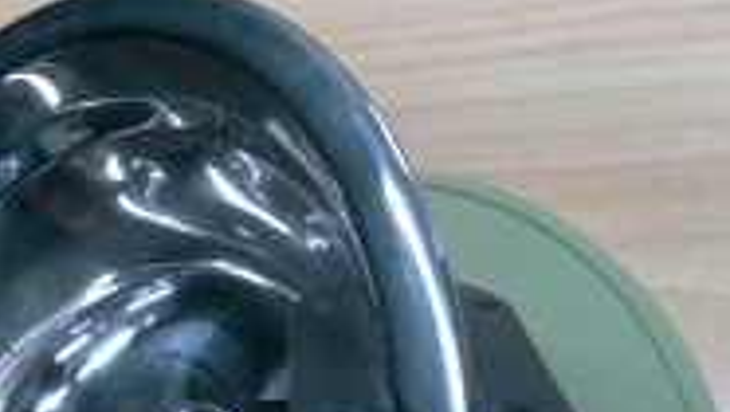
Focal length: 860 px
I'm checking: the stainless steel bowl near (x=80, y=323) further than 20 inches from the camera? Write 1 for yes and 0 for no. 0
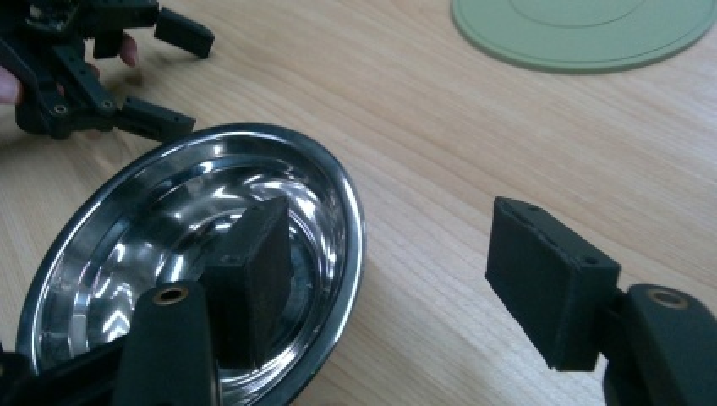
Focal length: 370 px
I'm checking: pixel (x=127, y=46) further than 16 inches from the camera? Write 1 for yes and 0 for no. 0
